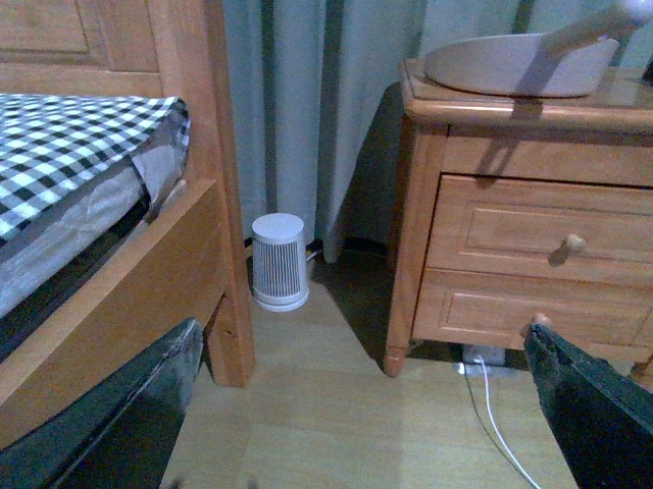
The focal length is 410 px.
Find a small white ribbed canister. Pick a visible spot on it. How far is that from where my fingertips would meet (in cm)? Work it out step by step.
Where the fingertips would meet: pixel (361, 335), depth ≈ 10.2 cm
Small white ribbed canister: pixel (278, 260), depth ≈ 84.8 cm
Forward = object depth - fingertip depth = 84.8 - 10.2 = 74.6 cm
Right of the fingertips ≈ -10.8 cm
Down from the fingertips ≈ 0.1 cm
Straight-line distance = sqrt(forward^2 + right^2 + down^2) = sqrt(74.6^2 + (-10.8)^2 + 0.1^2) = 75.4 cm
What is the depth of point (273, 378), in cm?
74.4
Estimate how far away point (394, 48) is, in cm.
78.7
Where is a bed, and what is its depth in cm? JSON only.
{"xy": [71, 143], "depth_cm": 30.8}
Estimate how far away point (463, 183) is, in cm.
48.9
